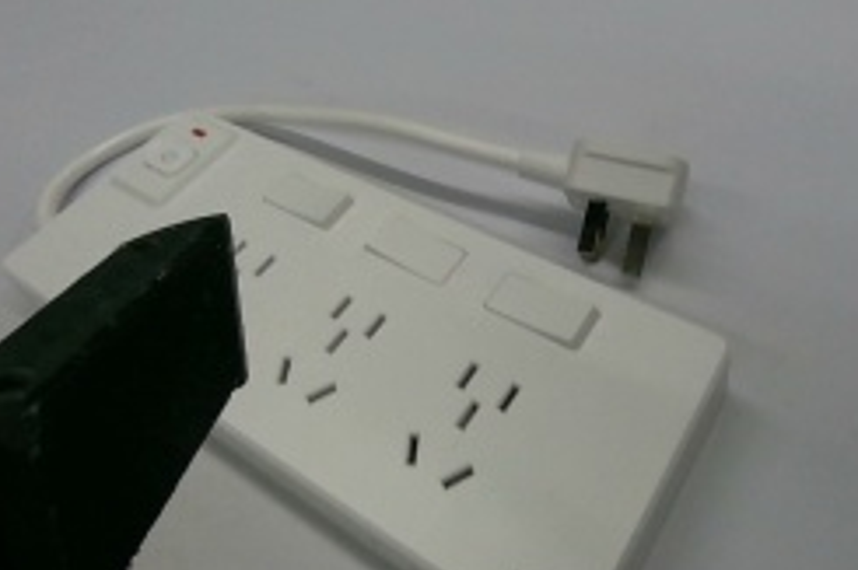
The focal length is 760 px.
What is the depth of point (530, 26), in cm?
33.8
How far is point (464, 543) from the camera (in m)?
0.17
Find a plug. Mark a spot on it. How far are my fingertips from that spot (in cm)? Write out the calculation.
Where the fingertips would meet: at (570, 236), depth ≈ 11.2 cm
Plug: at (628, 180), depth ≈ 22.6 cm
Forward = object depth - fingertip depth = 22.6 - 11.2 = 11.4 cm
Right of the fingertips ≈ 2.6 cm
Down from the fingertips ≈ -1.0 cm
Total distance = √(forward² + right² + down²) = √(11.4² + 2.6² + (-1.0)²) = 11.7 cm
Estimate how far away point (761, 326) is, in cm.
22.5
